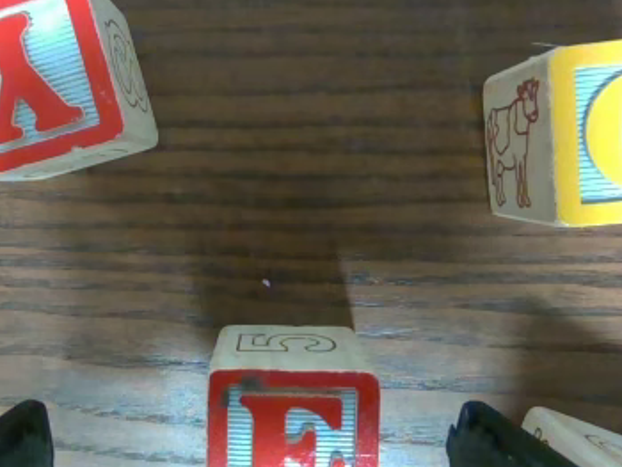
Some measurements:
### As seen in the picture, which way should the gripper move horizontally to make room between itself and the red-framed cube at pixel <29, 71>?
right

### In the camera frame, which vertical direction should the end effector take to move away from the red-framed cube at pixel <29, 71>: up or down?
down

